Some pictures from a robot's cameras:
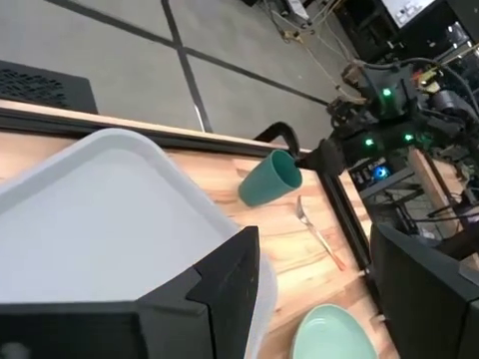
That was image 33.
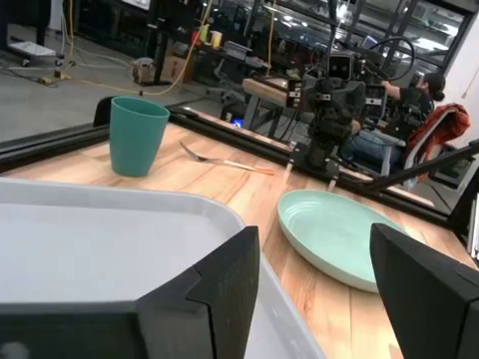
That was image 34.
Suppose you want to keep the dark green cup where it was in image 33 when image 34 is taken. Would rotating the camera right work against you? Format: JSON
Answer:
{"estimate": "yes"}
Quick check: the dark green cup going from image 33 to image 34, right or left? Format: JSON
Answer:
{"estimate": "left"}
